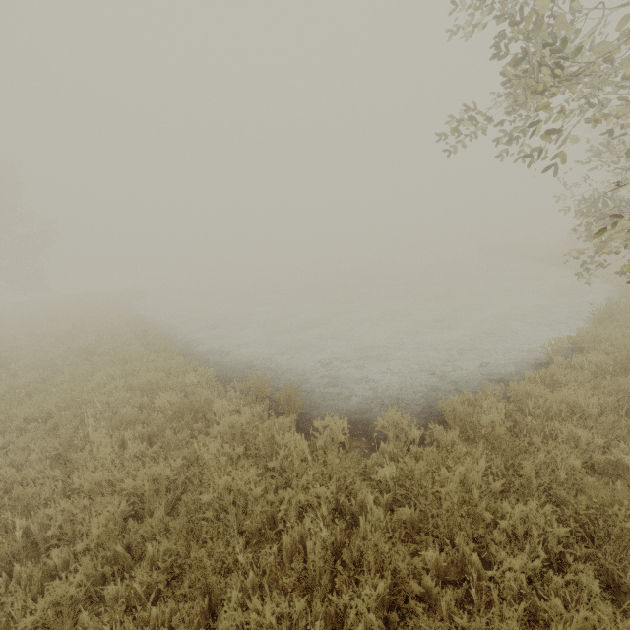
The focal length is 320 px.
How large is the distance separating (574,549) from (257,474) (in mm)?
3296

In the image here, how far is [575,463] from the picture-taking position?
3299 mm

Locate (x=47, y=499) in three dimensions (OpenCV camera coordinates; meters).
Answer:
(-3.46, 2.39, 4.07)

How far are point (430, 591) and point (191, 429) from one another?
4.41 m

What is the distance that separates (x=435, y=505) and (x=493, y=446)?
1.40 metres

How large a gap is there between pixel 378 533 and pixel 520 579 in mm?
1121

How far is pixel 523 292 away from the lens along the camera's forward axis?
16.3 metres

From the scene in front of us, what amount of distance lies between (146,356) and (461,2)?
37.1 ft

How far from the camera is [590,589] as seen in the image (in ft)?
8.02

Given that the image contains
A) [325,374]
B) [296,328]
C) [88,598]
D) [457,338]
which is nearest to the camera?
[88,598]

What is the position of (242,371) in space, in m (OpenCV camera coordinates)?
(-2.00, 1.57, 8.71)

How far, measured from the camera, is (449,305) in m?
15.7

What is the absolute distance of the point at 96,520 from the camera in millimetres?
3121

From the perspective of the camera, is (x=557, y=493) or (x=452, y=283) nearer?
(x=557, y=493)

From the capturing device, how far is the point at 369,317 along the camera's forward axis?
14.5m

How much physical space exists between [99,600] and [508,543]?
12.8ft

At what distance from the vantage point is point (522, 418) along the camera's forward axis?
448cm

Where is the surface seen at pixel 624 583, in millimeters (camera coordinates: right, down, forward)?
(2455, 2127, 2498)

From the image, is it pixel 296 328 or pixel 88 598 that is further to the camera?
pixel 296 328

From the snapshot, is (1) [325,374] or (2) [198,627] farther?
(1) [325,374]

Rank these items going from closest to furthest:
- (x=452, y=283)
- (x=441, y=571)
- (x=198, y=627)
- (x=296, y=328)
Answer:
(x=198, y=627) → (x=441, y=571) → (x=296, y=328) → (x=452, y=283)

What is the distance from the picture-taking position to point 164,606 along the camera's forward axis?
8.50ft

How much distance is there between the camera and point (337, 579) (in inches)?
101
